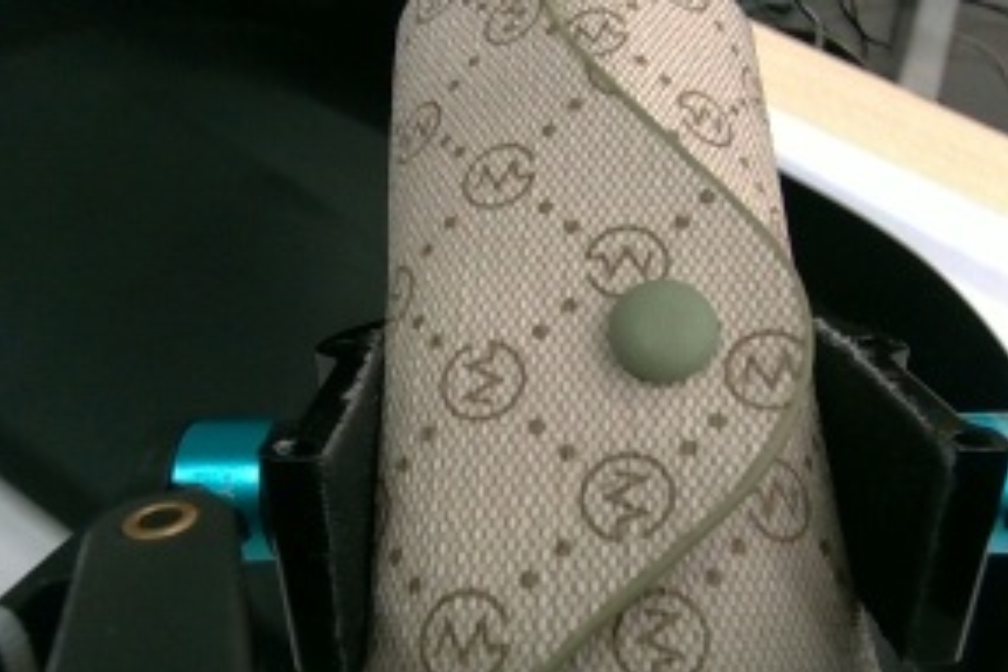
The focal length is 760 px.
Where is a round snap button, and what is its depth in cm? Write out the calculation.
Pixel: (663, 320)
Edge pixels: (610, 332), (719, 332)
Size in pixels = 719 - 610 = 109 px
Real size ≈ 1.1 cm
Depth = focal length × real size / size in pixels = 760 × 1.1 / 109 = 7.7 cm
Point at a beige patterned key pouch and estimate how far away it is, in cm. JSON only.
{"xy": [621, 652], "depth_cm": 7.6}
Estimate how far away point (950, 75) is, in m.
1.34
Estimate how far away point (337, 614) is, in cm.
7.7
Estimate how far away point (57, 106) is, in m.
0.21
